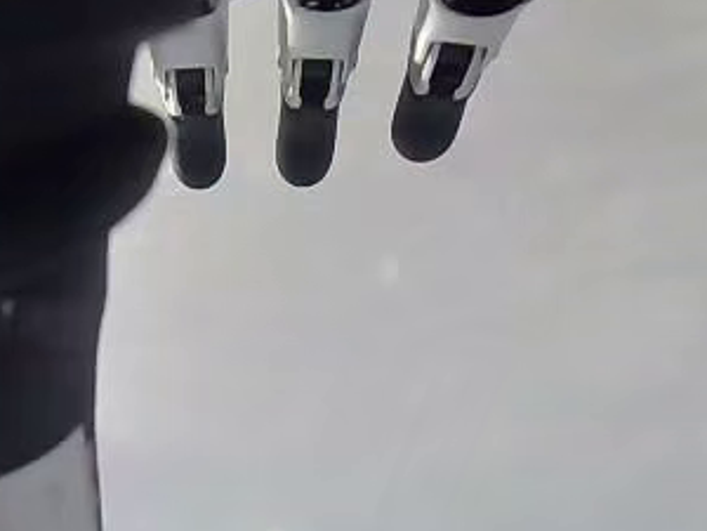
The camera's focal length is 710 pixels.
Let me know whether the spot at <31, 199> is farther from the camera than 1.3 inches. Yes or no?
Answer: Yes
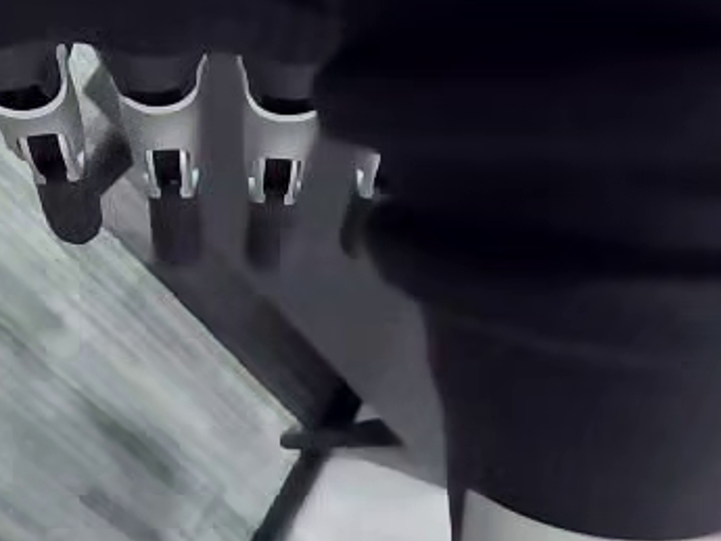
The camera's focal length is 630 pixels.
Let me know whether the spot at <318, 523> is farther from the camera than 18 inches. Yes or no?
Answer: Yes
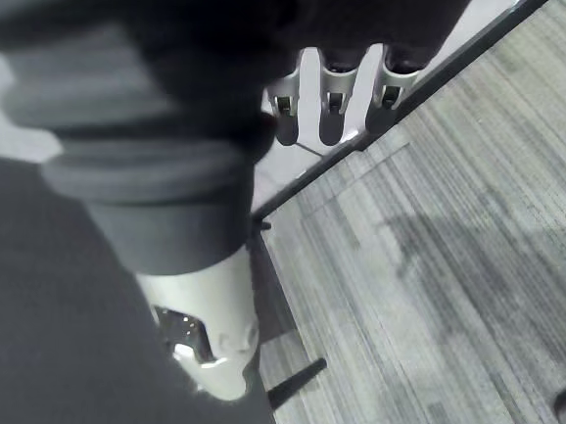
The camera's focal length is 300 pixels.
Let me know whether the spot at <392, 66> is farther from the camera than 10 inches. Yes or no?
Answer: No
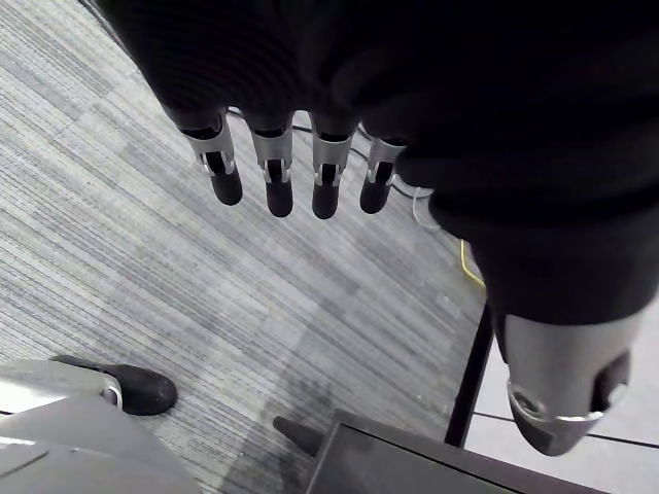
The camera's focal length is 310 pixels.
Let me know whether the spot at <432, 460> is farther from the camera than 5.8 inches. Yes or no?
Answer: Yes
